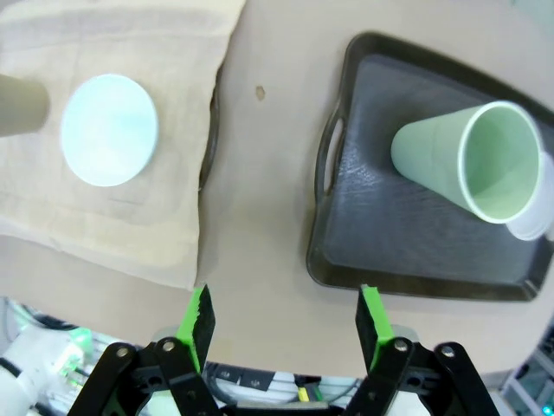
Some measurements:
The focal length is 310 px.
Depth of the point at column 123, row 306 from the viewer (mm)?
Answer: Approximately 384 millimeters.
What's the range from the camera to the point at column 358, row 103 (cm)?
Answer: 32.5 centimeters or so.
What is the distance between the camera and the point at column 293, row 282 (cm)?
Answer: I'd estimate 37.8 centimeters.
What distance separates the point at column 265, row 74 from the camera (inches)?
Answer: 12.6 inches from the camera.
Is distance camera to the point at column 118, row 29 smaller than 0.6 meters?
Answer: yes
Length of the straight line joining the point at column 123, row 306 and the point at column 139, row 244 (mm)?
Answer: Just about 115 millimeters.
